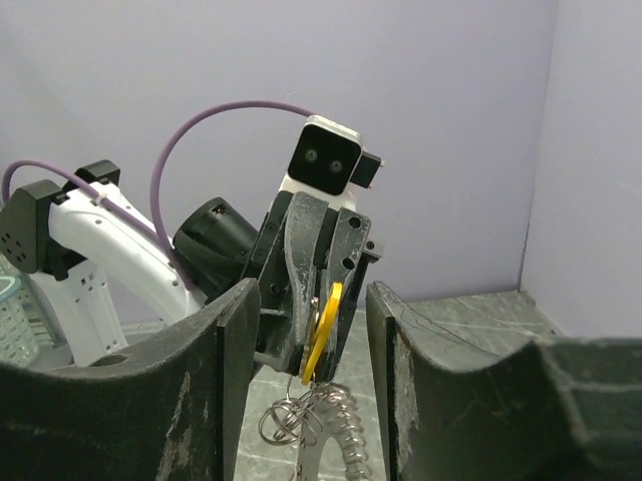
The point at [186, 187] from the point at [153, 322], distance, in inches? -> 13.0 in.
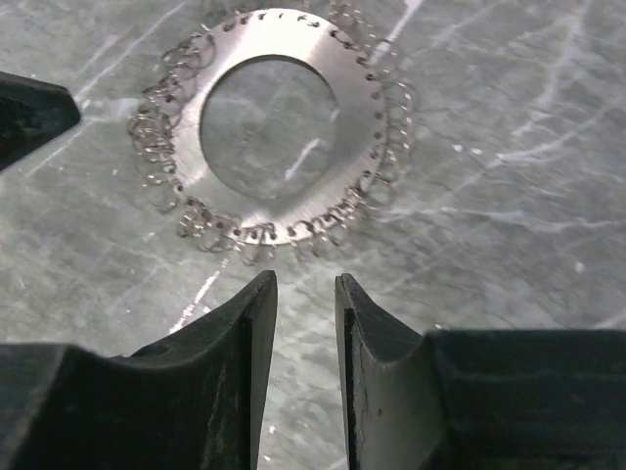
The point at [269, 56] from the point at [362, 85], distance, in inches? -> 2.3 in.
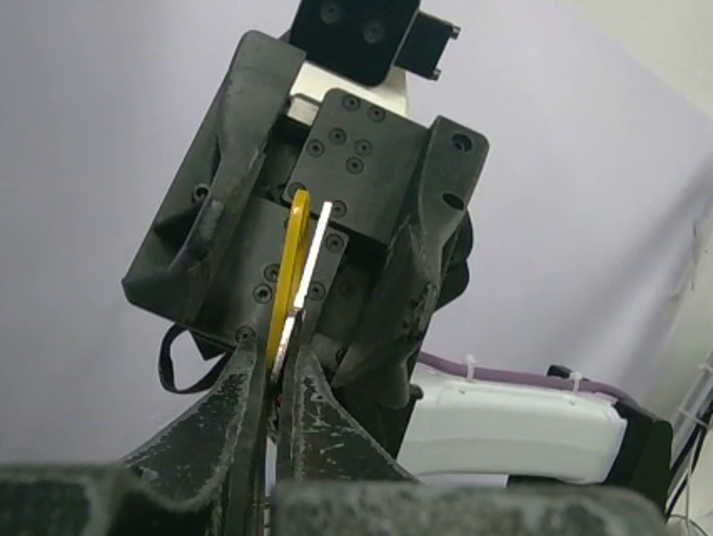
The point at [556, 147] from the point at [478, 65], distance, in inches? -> 5.8 in.
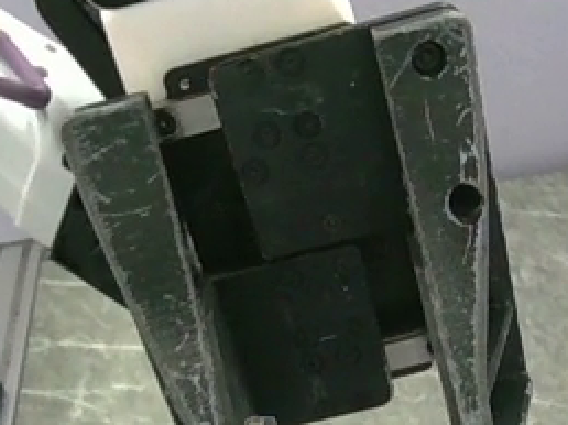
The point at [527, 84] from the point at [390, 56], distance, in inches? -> 26.6 in.
